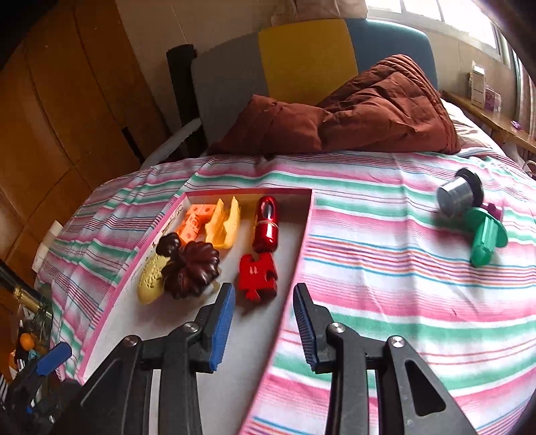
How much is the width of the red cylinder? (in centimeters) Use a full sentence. The real-world width of the red cylinder is close to 2.3 cm.
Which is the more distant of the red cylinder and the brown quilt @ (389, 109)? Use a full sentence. Between the red cylinder and the brown quilt, the greater distance from the camera belongs to the brown quilt.
